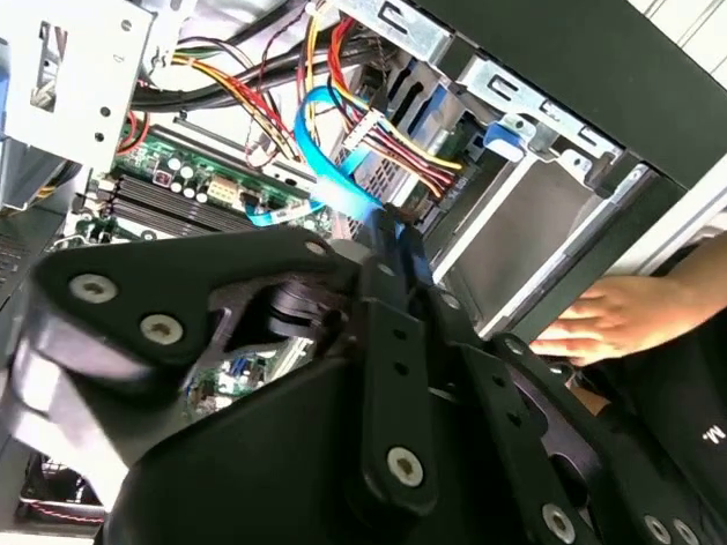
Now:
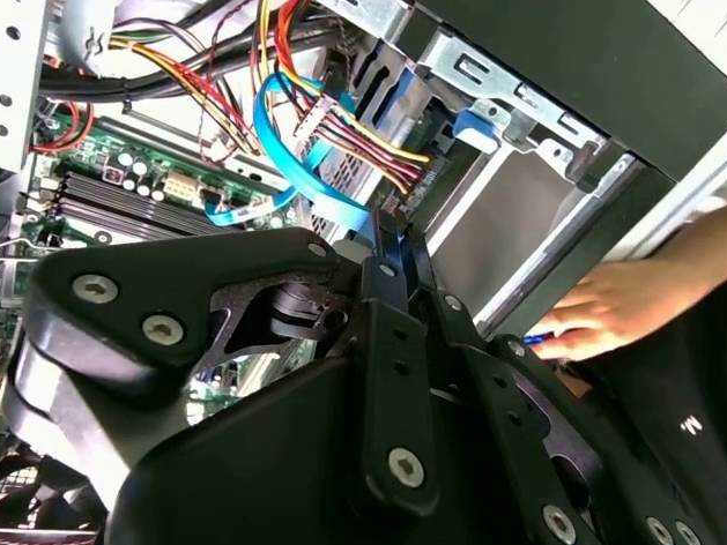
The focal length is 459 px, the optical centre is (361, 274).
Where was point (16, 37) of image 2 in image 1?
[120, 60]
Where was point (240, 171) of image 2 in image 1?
[277, 176]
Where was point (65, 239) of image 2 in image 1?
[114, 237]
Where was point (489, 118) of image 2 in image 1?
[516, 130]
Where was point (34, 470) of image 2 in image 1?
hidden
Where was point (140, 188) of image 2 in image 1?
[186, 191]
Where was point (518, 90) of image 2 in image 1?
[543, 106]
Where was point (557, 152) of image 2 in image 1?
[577, 162]
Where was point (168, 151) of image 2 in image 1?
[212, 157]
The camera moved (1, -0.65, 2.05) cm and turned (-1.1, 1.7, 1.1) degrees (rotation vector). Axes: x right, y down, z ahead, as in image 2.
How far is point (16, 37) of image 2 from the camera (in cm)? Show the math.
In image 1: (120, 60)
Lens distortion: small
Without the rotation = (120, 60) rotated by (1.1, -1.7, -1.1) degrees = (96, 50)
Disparity in x = 96 − 16 = 80 px
Pixels from centre = 96 − 361 = -265 px
Depth = (focal length × move right − pixels from centre × move ahead) ÷ disparity = (459 × 1 − (-265) × 2.05) ÷ 80 = (459 − (-543.25)) ÷ 80 = 1002.25 ÷ 80 = 12.5 cm
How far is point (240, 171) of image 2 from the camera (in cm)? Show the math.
In image 1: (277, 176)
Lens distortion: small
Without the rotation = (277, 176) rotated by (1.1, -1.7, -1.1) degrees = (260, 168)
Disparity in x = 260 − 240 = 20 px
Pixels from centre = 260 − 361 = -101 px
Depth = (focal length × move right − pixels from centre × move ahead) ÷ disparity = (459 × 1 − (-101) × 2.05) ÷ 20 = (459 − (-207.05)) ÷ 20 = 666.05 ÷ 20 = 33.3 cm
